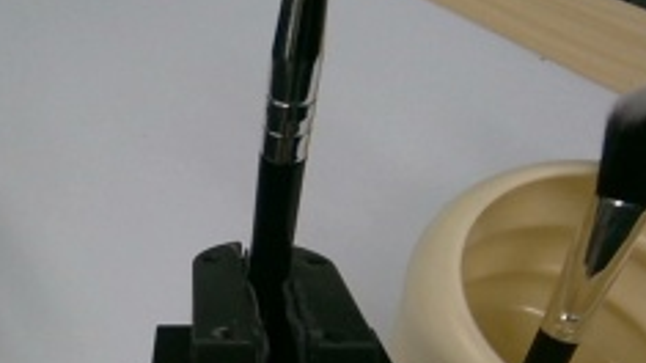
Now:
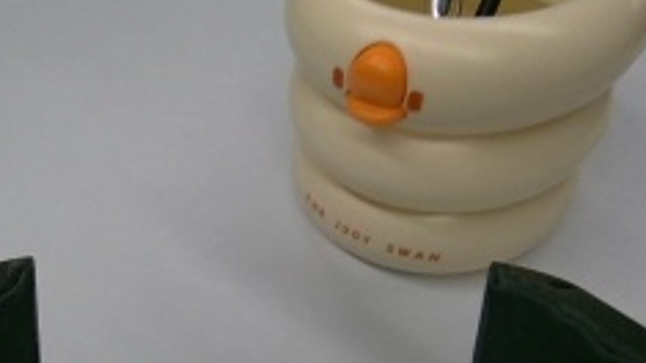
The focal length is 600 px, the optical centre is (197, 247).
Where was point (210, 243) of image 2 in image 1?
out of view
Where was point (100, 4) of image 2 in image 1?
[213, 73]
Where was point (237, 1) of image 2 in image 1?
[357, 101]
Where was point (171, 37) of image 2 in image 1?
hidden
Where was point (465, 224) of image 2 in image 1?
out of view
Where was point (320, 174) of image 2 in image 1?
out of view
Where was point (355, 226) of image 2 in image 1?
out of view
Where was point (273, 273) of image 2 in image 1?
out of view
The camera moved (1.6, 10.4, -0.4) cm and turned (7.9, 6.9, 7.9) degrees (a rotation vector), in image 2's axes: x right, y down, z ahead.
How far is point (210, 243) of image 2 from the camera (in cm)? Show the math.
Match in image 1: out of view, so can't triangulate
Depth by eye ≈ 24.3 cm
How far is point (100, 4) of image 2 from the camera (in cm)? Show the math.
Match in image 1: (213, 73)
Lens distortion: small
Corrected for the turn = (213, 73) rotated by (-7.9, -6.9, -7.9) degrees = (123, 163)
Parallax in y = 163 - 4 = 159 px
Pixels from centre = 163 - 247 = -84 px
Depth = (focal length · move down - pixels from centre · move ahead) / parallax = (600 · 10.4 - (-84) · (-0.4)) / 159 = (6240 - 33.6) / 159 = 6206.4 / 159 = 39.0 cm
